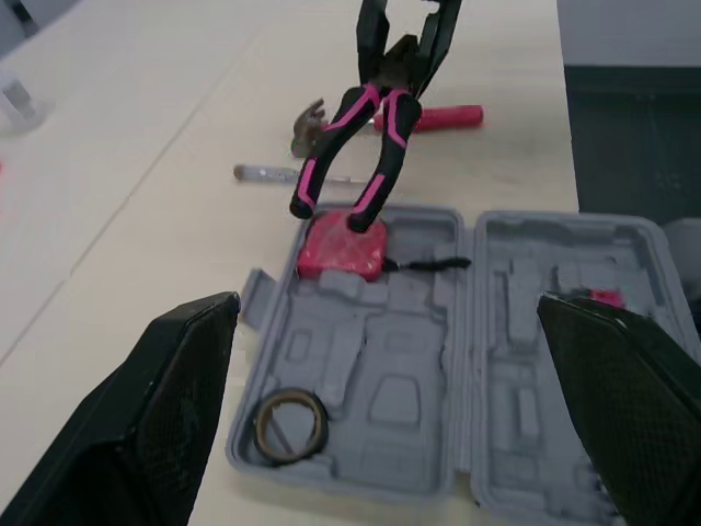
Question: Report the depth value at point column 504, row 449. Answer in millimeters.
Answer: about 220 millimeters

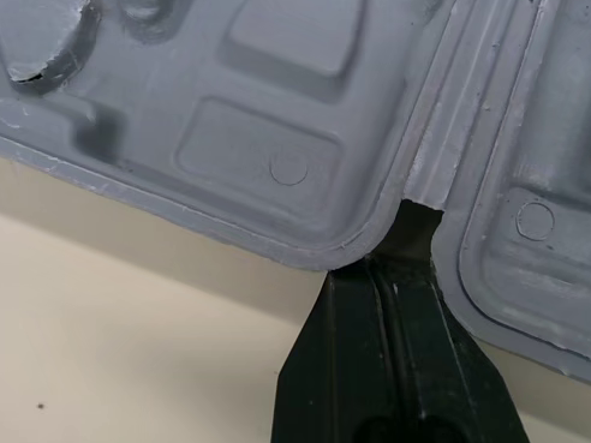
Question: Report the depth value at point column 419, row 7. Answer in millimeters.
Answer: about 100 millimeters

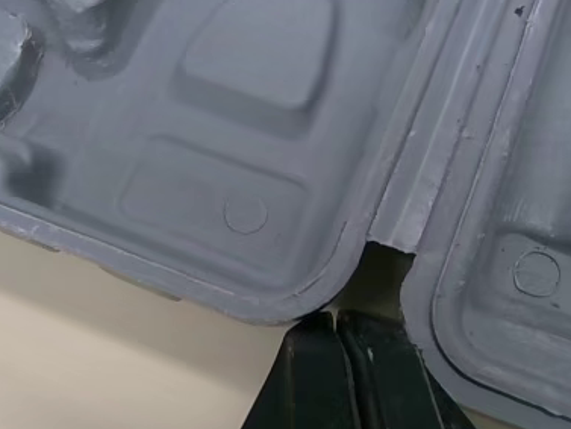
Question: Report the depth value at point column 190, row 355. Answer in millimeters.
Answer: about 110 millimeters

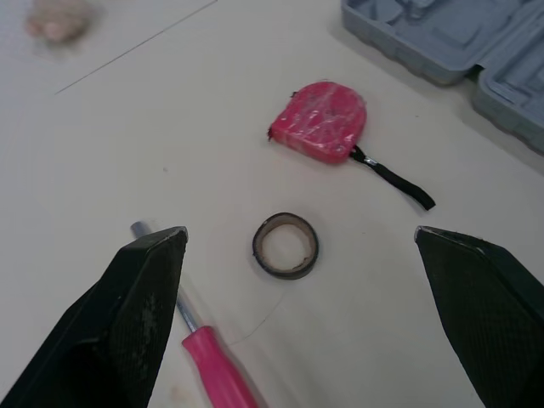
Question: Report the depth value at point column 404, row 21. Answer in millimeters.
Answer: about 280 millimeters

